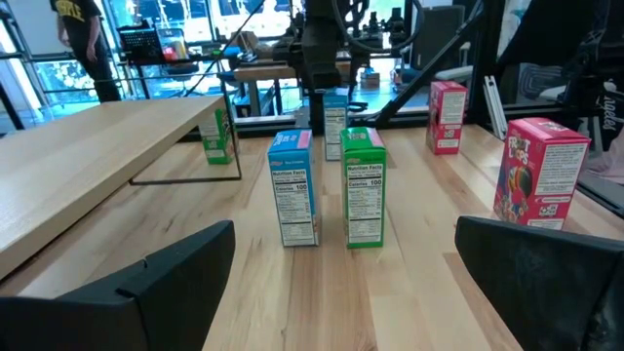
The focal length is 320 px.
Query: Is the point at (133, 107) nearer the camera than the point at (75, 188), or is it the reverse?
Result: The point at (75, 188)
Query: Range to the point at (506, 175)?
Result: Approx. 39.3 centimeters
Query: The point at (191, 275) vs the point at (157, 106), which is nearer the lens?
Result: The point at (191, 275)
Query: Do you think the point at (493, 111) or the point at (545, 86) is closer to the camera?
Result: The point at (493, 111)
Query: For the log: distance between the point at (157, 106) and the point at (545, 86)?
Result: Approx. 176.4 centimeters
